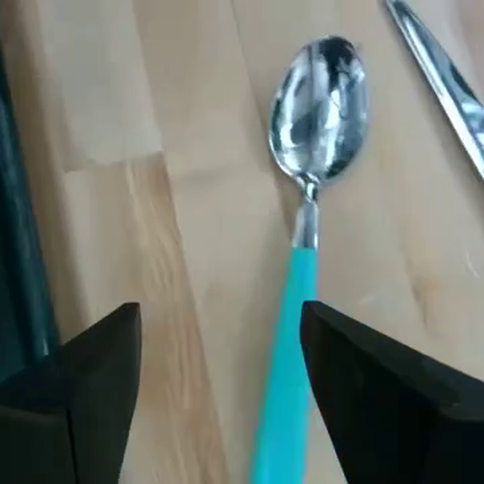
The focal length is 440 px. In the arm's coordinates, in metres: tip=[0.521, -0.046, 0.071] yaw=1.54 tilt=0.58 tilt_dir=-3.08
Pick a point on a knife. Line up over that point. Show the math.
Knife: pixel (483, 140)
Where the gripper would land: (223, 330)
Error right in the image ≈ 0.102 m
Error up in the image ≈ 0.071 m
Image right, in the arm's axes = (cos(yaw), sin(yaw)) = (cos(1.54), sin(1.54)) = (0.031, 1.000)
Image up, in the arm's axes = (-sin(yaw), cos(yaw)) = (-1.000, 0.031)
Move = error right · image right + error up · image up = 0.102 · (0.031, 1.000) + 0.071 · (-1.000, 0.031) = (-0.068, 0.104) m
New position = tip + move = (0.521, -0.046) + (-0.068, 0.104) = (0.453, 0.058) m
Distance to move = √((-0.068)² + 0.104²) = 0.124 m
Lined up before the move (within 0.02 m)? 0.124 ≥ 0.02, so no
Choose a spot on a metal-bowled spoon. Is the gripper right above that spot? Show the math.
Metal-bowled spoon: pixel (319, 118)
Where the gripper would land: (223, 330)
Error right in the image ≈ 0.036 m
Error up in the image ≈ 0.074 m
Image right, in the arm's axes = (cos(yaw), sin(yaw)) = (cos(1.54), sin(1.54)) = (0.031, 1.000)
Image up, in the arm's axes = (-sin(yaw), cos(yaw)) = (-1.000, 0.031)
Move = error right · image right + error up · image up = 0.036 · (0.031, 1.000) + 0.074 · (-1.000, 0.031) = (-0.073, 0.038) m
New position = tip + move = (0.521, -0.046) + (-0.073, 0.038) = (0.448, -0.008) m
Distance to move = √((-0.073)² + 0.038²) = 0.082 m
Lined up (within 0.02 m)? 0.082 ≥ 0.02, so no
